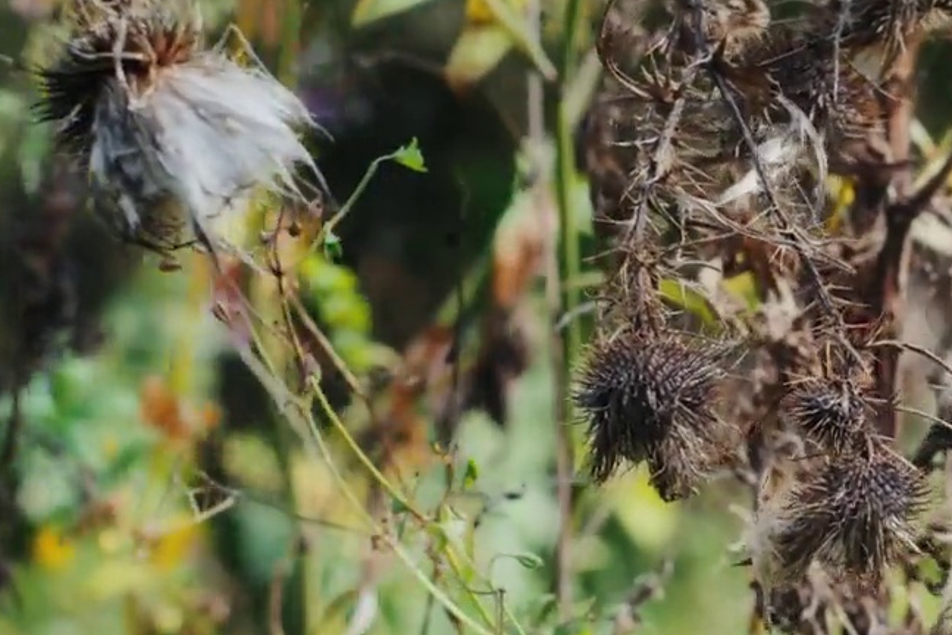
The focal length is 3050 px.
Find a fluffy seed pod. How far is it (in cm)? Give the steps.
Position in the image: (171, 125)
Endpoints: (43, 72), (315, 175)
Apparent size = √((315 - 43)² + (175 - 72)²) = 291 px
Physical size ≈ 4.1 cm
Distance = focal length · physical size / apparent size = 3050 · 4.1 / 291 = 43.0 cm
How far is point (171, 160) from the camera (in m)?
0.425
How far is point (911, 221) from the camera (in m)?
0.498
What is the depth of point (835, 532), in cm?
42.1
